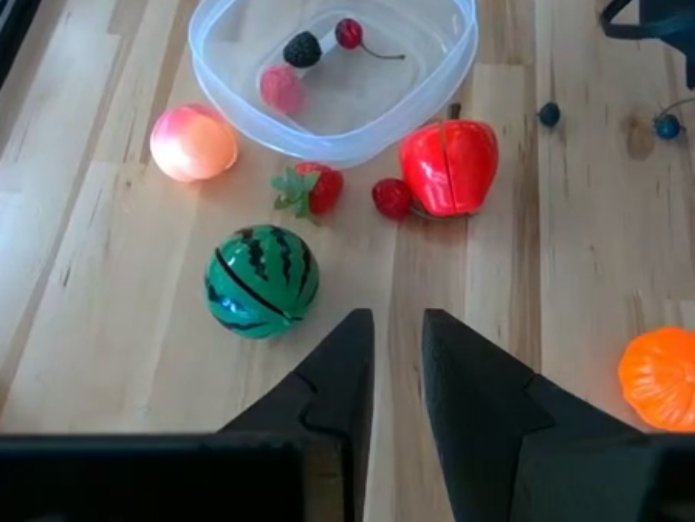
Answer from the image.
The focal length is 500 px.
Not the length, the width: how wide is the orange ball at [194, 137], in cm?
Maybe 5 cm.
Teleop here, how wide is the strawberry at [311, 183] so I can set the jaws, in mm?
Around 37 mm, I'd say.
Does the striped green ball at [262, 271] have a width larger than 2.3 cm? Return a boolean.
True
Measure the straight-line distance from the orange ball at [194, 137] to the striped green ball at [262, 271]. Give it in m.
Roughly 0.11 m in a straight line.
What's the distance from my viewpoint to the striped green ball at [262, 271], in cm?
I'd estimate 25 cm.
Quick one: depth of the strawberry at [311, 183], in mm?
304 mm.
